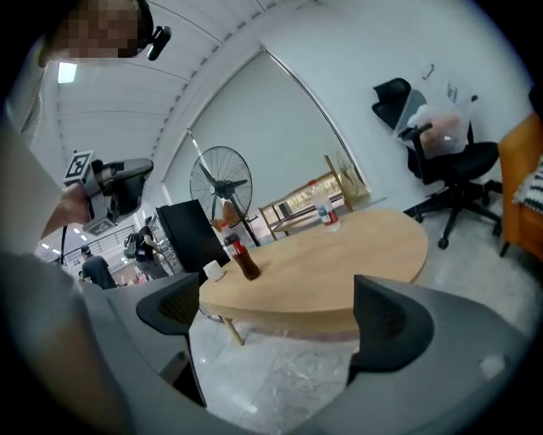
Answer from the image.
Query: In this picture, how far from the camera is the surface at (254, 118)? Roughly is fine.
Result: 132 cm
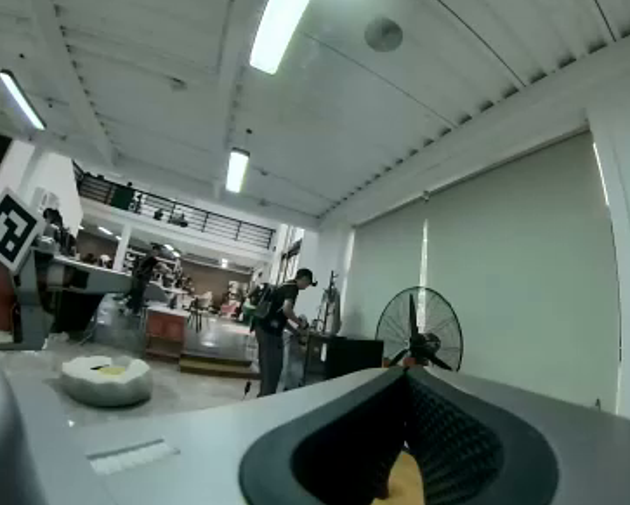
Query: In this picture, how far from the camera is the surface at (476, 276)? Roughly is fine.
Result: 179 cm
